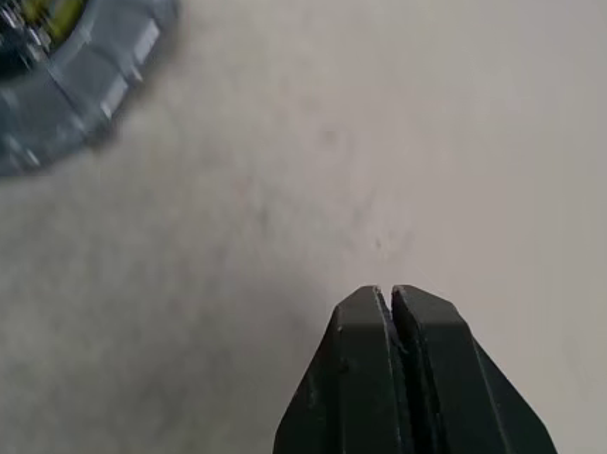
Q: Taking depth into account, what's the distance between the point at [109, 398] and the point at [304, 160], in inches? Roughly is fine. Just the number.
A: 3
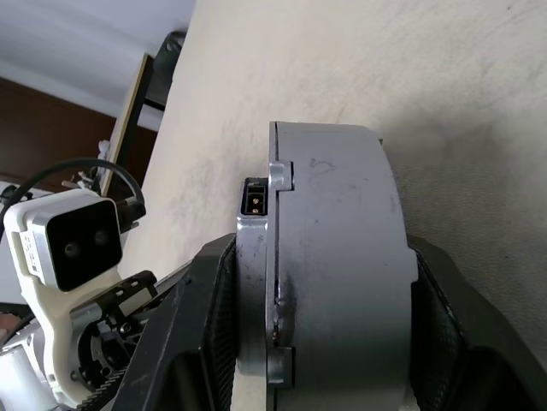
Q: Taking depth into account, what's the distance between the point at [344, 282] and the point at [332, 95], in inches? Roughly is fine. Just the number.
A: 5
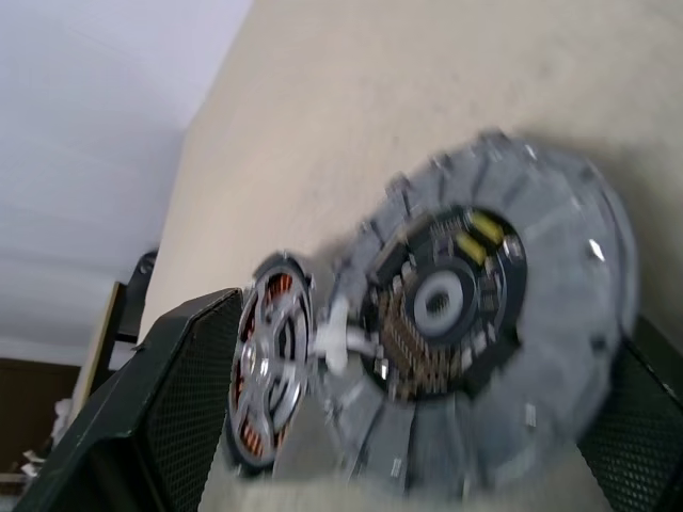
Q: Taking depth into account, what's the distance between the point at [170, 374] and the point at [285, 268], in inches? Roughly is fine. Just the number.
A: 5
